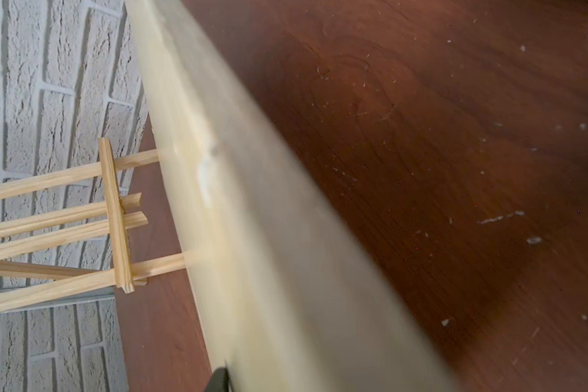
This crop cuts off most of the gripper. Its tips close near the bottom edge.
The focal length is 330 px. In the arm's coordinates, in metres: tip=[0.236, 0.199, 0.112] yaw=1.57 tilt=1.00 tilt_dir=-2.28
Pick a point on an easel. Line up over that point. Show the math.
Easel: at (115, 216)
Spot straight below the gripper: (454, 329)
Gap right in the image ≈ -0.342 m
Gap up in the image ≈ 0.064 m
Image right, in the arm's axes = (cos(yaw), sin(yaw)) = (cos(1.57), sin(1.57)) = (0.001, 1.000)
Image up, in the arm's axes = (-sin(yaw), cos(yaw)) = (-1.000, 0.001)
Move = gap right * image right + gap up * image up = -0.342 * (0.001, 1.000) + 0.064 * (-1.000, 0.001) = (-0.064, -0.342) m
New position = tip + move = (0.236, 0.199) + (-0.064, -0.342) = (0.172, -0.143) m
Distance to move = sqrt((-0.064)^2 + (-0.342)^2) = 0.348 m
Already lined up (within 0.02 m)? 0.348 >= 0.02, so no
